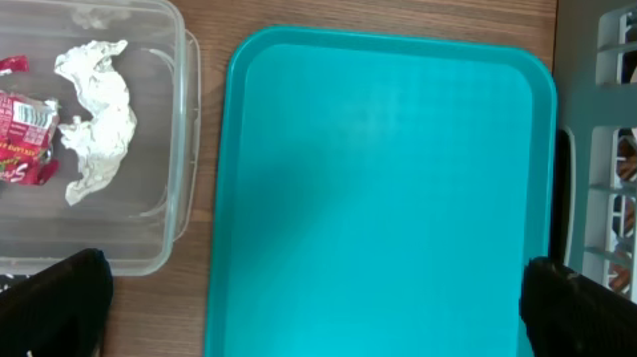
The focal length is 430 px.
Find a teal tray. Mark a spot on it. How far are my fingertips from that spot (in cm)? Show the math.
Where the fingertips would meet: at (314, 273), depth ≈ 9.5 cm
Teal tray: at (386, 157), depth ≈ 40.1 cm
Ahead = object depth - fingertip depth = 40.1 - 9.5 = 30.6 cm
Right of the fingertips ≈ 6.4 cm
Down from the fingertips ≈ 0.0 cm
Distance = √(ahead² + right² + down²) = √(30.6² + 6.4² + 0.0²) = 31.3 cm
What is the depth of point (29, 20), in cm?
36.0
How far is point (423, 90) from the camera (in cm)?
40.5
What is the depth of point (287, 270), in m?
0.390
